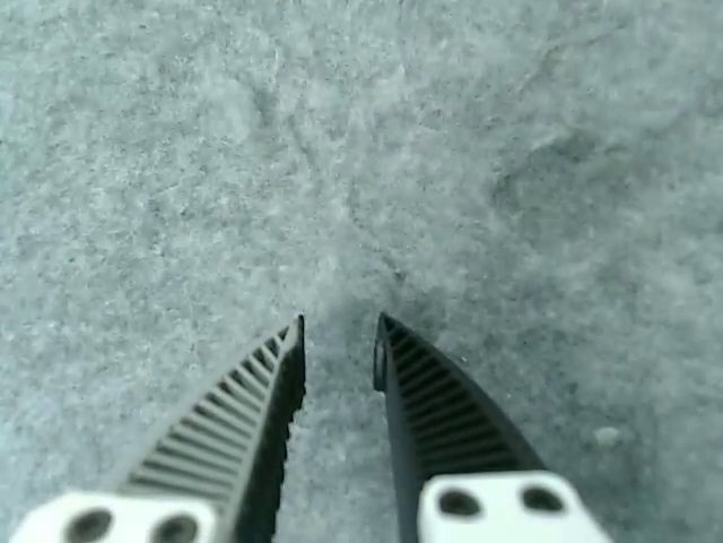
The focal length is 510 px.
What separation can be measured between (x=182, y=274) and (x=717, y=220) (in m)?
0.153

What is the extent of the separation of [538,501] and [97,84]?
0.561 feet

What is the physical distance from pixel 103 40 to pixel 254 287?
0.325 ft

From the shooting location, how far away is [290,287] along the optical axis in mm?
147

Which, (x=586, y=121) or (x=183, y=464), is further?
(x=586, y=121)

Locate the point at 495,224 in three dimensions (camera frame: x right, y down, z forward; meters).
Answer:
(0.039, -0.015, 0.146)

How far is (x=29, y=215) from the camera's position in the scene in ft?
0.517

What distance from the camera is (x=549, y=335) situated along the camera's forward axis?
139mm

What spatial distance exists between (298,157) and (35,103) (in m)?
0.089

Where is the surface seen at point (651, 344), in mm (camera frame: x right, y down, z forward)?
(78, 18, 137)

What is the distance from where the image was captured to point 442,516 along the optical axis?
7.2cm

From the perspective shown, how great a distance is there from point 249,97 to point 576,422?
0.134m

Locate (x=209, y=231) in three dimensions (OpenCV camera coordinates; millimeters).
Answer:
(-45, -13, 152)

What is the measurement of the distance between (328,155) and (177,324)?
6.6 centimetres

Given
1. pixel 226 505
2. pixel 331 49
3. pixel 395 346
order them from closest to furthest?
1. pixel 226 505
2. pixel 395 346
3. pixel 331 49

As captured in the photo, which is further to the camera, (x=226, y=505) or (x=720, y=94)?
(x=720, y=94)

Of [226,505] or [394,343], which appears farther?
[394,343]

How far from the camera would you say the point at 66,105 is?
164mm

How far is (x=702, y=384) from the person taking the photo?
0.134 m

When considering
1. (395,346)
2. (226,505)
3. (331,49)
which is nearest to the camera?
(226,505)

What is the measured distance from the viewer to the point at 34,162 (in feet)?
0.528

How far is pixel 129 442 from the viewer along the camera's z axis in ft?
0.464

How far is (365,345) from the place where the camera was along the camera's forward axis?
0.142 meters
